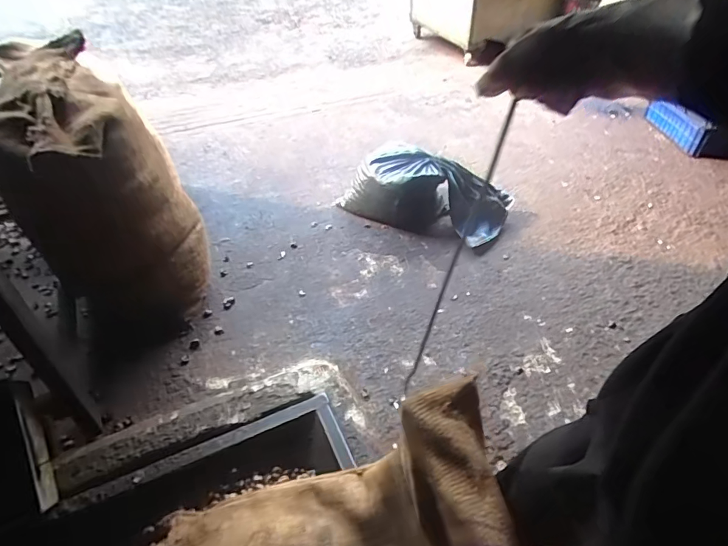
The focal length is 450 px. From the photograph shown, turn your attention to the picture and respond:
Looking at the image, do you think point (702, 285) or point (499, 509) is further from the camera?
point (702, 285)

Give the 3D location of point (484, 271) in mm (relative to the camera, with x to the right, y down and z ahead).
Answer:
(447, -6, 1638)

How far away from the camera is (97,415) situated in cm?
124.4

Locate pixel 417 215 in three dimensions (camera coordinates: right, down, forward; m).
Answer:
(0.217, -0.231, 1.799)

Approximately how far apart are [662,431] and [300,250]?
151.6 centimetres

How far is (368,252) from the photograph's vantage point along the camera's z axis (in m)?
1.716

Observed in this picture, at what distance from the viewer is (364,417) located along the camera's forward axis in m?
1.264

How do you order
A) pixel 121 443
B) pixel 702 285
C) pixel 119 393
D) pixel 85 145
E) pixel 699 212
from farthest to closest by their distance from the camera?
1. pixel 699 212
2. pixel 702 285
3. pixel 119 393
4. pixel 121 443
5. pixel 85 145

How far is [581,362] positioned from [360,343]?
0.705 meters

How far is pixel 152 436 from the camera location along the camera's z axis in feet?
3.857

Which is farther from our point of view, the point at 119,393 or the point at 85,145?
the point at 119,393

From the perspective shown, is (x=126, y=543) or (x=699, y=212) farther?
(x=699, y=212)

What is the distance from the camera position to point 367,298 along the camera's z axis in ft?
5.186

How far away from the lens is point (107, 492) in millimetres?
1083

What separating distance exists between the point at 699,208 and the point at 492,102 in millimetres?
1212

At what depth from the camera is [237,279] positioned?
162.4 cm

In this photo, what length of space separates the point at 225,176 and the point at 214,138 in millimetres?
301

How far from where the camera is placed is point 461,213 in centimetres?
174.4

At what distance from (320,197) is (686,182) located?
1612 millimetres

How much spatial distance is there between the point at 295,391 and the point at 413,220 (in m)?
0.843

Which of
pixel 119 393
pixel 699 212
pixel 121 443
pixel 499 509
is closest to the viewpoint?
pixel 499 509

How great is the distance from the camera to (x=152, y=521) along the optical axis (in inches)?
43.51

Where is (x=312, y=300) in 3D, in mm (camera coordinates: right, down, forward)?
(-171, 92, 1570)
